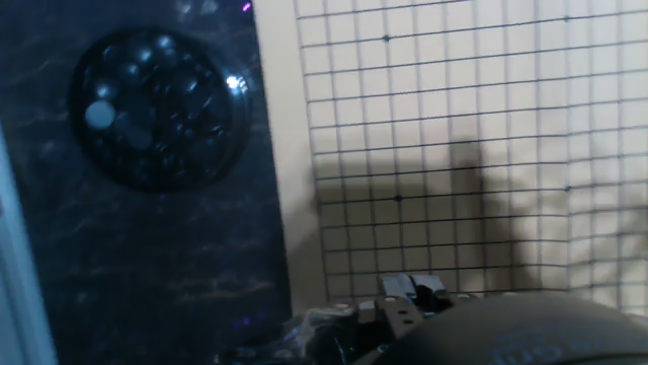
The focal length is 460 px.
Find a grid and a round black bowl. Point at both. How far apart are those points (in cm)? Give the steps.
Grid: pixel (478, 96), depth ≈ 38.1 cm
Round black bowl: pixel (158, 102), depth ≈ 35.1 cm
Offset across the image ≈ 25.4 cm
Depth offset = 38.1 - 35.1 = 3.0 cm
Distance = √(offset across the image² + depth offset²) = √(25.4² + 3.0²) = 25.6 cm
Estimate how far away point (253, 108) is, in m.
0.39
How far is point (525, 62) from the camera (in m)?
0.37
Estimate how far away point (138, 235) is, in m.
0.42
